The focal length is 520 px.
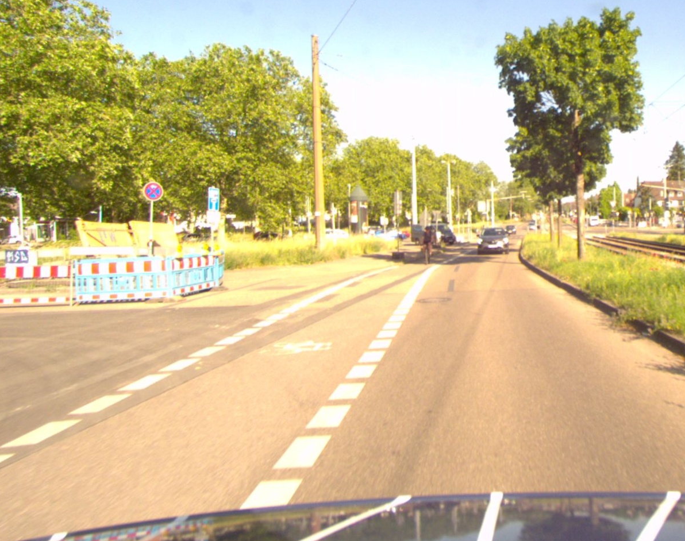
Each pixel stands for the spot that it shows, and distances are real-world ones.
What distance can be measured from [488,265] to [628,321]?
50.0ft

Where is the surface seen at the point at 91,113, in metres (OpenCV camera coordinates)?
(-9.98, -6.80, 25.97)

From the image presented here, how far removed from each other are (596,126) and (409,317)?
945 centimetres

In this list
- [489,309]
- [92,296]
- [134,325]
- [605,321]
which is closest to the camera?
[605,321]

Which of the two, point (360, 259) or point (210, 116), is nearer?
point (360, 259)

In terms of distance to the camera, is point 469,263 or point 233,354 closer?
point 233,354

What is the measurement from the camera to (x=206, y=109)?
41.7 metres

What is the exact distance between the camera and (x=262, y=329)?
1008 centimetres

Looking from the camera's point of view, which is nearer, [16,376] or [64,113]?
[16,376]

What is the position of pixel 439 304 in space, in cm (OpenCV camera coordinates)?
(220, 75, 1144)

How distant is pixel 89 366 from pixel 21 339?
142 inches

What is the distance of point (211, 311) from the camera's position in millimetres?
13024

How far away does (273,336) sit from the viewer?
930 cm

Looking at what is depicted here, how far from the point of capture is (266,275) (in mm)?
21009

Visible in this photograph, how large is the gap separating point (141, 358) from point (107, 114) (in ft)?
66.9

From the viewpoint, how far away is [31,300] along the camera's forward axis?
58.8 feet

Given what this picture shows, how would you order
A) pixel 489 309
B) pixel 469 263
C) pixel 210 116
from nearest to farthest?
pixel 489 309, pixel 469 263, pixel 210 116

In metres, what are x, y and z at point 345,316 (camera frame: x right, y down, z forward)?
(0.20, 0.88, 10.63)

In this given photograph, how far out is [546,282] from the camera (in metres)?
14.0

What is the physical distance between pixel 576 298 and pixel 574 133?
30.1 ft

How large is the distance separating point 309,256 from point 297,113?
24.5m

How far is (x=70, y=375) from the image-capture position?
26.0ft

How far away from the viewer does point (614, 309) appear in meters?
8.16
